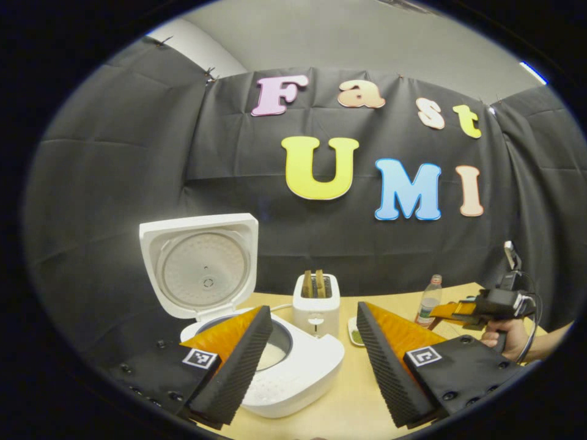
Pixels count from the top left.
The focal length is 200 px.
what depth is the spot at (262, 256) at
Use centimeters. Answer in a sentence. The spot at (262, 256) appears at a camera distance of 91.5 cm.
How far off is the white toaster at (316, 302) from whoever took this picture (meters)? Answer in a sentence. The white toaster at (316, 302) is at a depth of 0.497 m.
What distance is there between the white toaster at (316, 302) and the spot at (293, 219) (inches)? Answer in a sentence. The distance separating the white toaster at (316, 302) and the spot at (293, 219) is roughly 18.9 in.
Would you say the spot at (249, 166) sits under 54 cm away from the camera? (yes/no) No
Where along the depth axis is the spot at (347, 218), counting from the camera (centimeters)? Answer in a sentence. The estimated depth of the spot at (347, 218) from the camera is 86.6 cm.
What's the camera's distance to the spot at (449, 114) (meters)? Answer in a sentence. The distance between the lens and the spot at (449, 114) is 0.704 m.
